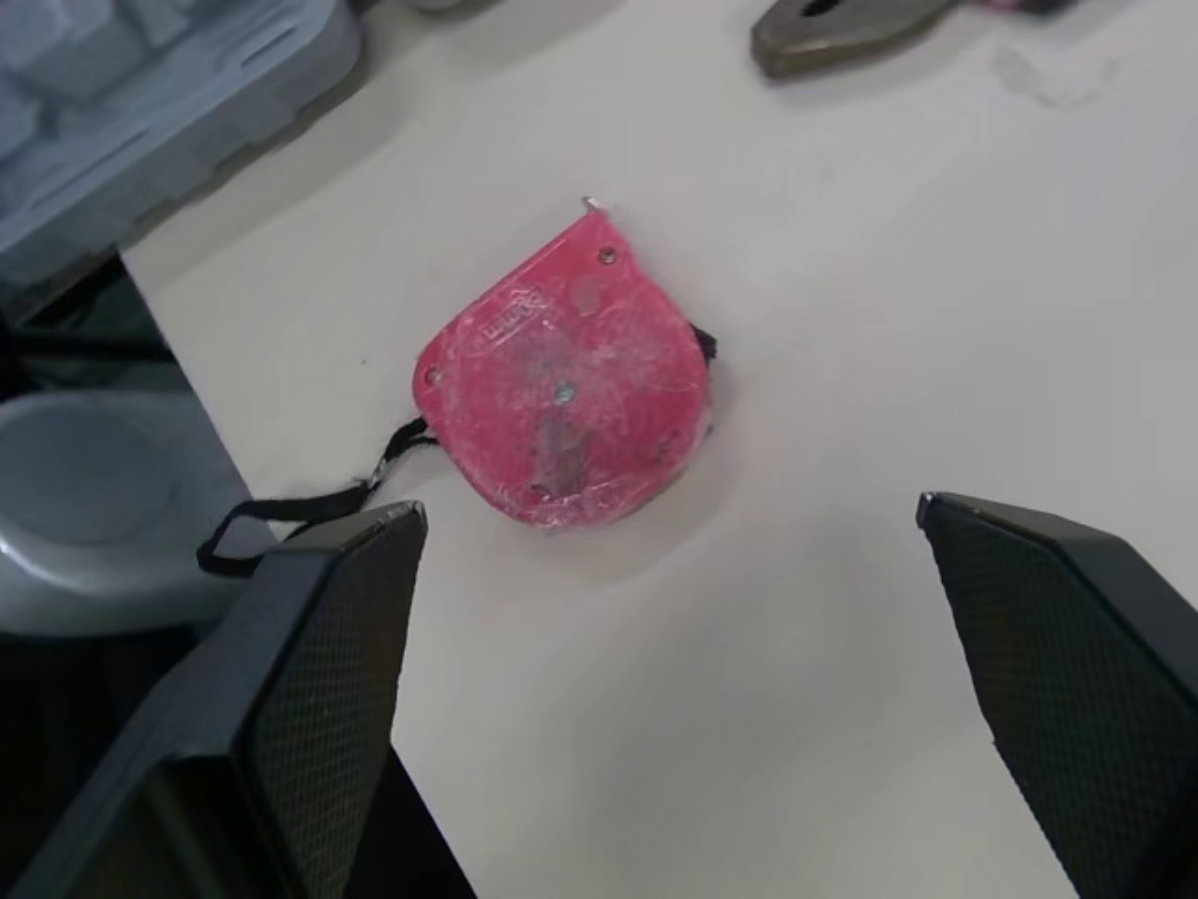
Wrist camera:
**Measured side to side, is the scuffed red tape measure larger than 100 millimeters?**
Nope.

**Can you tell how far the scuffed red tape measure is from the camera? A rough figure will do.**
157 millimeters.

